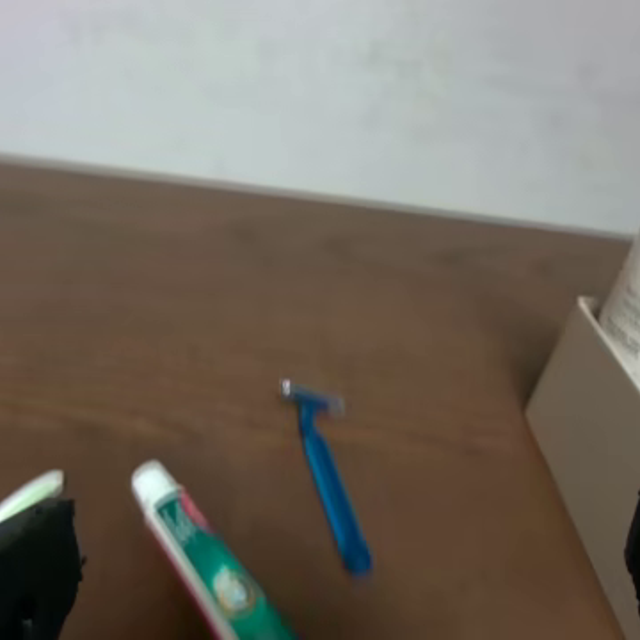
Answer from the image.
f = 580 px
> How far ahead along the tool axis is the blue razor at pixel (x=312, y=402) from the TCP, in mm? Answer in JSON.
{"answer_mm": 224}
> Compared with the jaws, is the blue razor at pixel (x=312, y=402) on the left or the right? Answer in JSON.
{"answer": "left"}
